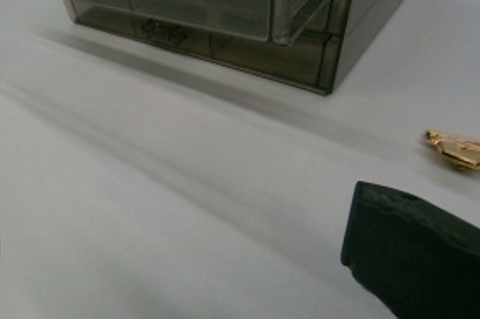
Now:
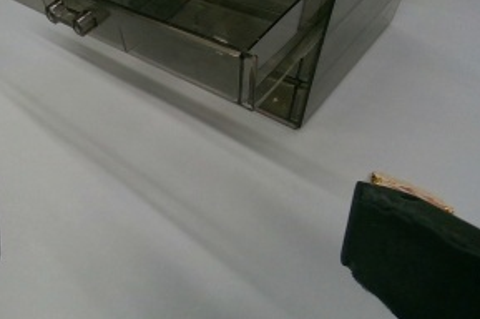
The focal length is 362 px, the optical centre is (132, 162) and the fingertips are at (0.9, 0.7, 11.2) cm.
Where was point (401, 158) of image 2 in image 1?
[456, 114]
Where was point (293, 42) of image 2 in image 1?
out of view
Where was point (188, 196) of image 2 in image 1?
[210, 175]
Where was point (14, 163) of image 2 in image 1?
[14, 161]
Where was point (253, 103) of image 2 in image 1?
[287, 38]
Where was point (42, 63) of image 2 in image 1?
[43, 61]
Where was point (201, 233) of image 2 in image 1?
[229, 212]
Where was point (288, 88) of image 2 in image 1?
[313, 53]
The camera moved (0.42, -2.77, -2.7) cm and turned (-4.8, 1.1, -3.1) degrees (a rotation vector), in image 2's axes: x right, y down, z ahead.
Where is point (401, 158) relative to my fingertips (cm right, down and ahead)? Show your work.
Match in image 1: (456, 114)
Lens distortion: small
With the camera's turn undone = (456, 114) rotated by (4.8, -1.1, 3.1) degrees = (451, 101)
Parallax in y = 101 - 158 = -57 px
Pixels from centre = 101 - 162 = -61 px
Depth = (focal length * move down - pixels from centre * move ahead) / parallax = (362 * (-2.77) - (-61) * (-2.7)) / (-57) = (-1002.74 - 164.7) / (-57) = -1167.44 / (-57) = 20.5 cm
Right of the camera = (x - centre x) * depth / focal length = (401 - 132) * 20.5 / 362 = 15.2 cm
Down from the camera = (y - centre y) * depth / focal length = (158 - 162) * 20.5 / 362 = -0.2 cm
Offset = (right, down, depth) - fingertips = (15.2, -0.2, 20.5) - (0.9, 0.7, 11.2) = (14.3, -0.9, 9.3) cm
Would the fingertips close on that exact spot? no
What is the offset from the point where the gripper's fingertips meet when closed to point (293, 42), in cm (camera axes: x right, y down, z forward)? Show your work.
Match in image 1: out of view, so can't triangulate
Estimated depth: about 15.9 cm
Right of the camera = (x - centre x) * depth / focal length = (293 - 132) * 15.9 / 362 = 7.1 cm
Down from the camera = (y - centre y) * depth / focal length = (42 - 162) * 15.9 / 362 = -5.3 cm
Offset = (right, down, depth) - fingertips = (7.1, -5.3, 15.9) - (0.9, 0.7, 11.2) = (6.2, -6.0, 4.7) cm
Would the fingertips close on that exact spot? no
